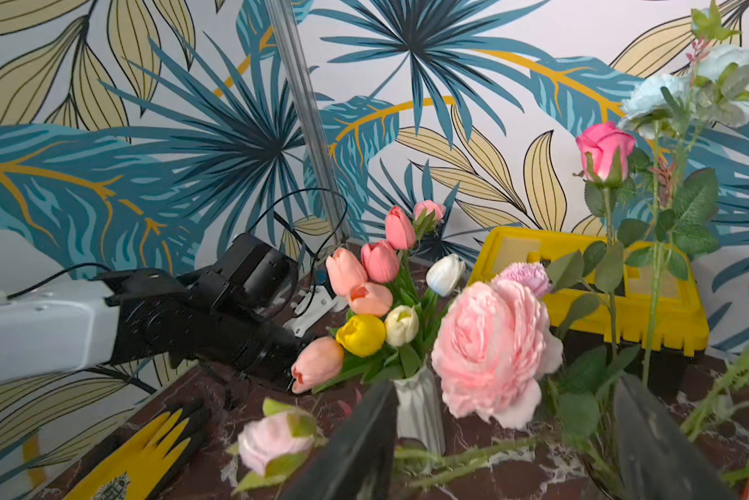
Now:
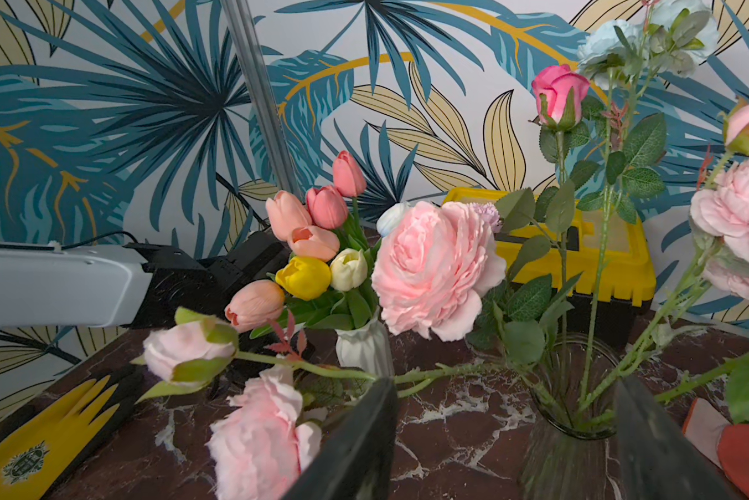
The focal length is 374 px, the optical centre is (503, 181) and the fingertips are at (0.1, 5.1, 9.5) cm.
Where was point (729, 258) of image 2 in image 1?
out of view
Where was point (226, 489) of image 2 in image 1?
out of view
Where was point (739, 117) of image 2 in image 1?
out of view
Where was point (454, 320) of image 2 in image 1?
[514, 408]
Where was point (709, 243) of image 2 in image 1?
out of view
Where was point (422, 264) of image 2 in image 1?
[482, 351]
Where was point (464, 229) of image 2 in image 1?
[522, 314]
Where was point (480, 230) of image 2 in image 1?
[536, 315]
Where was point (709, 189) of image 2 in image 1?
out of view
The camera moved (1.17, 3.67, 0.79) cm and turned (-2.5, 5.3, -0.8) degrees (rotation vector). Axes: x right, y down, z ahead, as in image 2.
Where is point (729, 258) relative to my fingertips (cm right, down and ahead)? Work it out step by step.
Match in image 1: out of view, so can't triangulate
Depth: about 24.7 cm
Right of the camera: about 15.0 cm
Down from the camera: about 4.7 cm
Offset = (right, down, depth) - fingertips = (15.0, 4.7, 24.7) - (0.1, 5.1, 9.5) = (14.9, -0.4, 15.2) cm
Between the fingers? no
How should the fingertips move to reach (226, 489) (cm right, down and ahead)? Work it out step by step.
Match in image 1: out of view, so can't triangulate
Depth: about 16.4 cm
Right of the camera: about -12.2 cm
Down from the camera: about 12.6 cm
Offset = (right, down, depth) - fingertips = (-12.2, 12.6, 16.4) - (0.1, 5.1, 9.5) = (-12.3, 7.5, 6.9) cm
Between the fingers? no
